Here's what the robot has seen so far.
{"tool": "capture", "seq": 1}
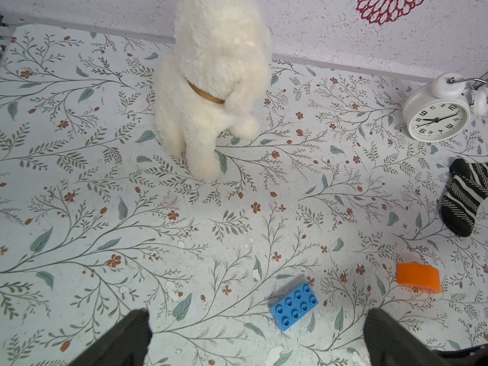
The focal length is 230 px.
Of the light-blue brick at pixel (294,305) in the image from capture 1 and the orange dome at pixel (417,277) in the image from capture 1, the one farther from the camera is the orange dome.
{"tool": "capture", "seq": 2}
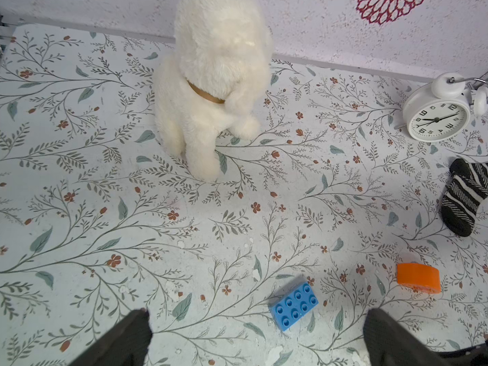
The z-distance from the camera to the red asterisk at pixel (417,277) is 14.2 inches.
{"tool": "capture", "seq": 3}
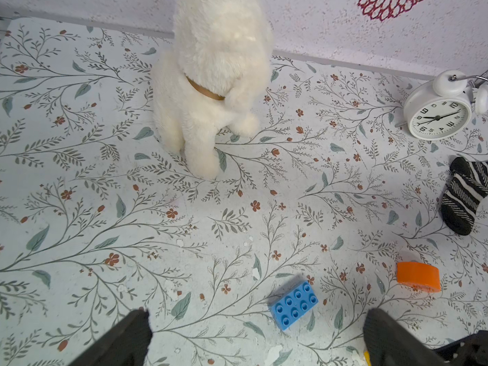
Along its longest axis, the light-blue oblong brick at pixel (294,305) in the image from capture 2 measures 2.6 inches.
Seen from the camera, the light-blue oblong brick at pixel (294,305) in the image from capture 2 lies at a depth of 12.4 inches.
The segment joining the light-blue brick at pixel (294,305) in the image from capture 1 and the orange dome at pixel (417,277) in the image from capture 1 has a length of 8.4 inches.
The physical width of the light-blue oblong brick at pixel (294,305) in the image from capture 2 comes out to 1.4 inches.
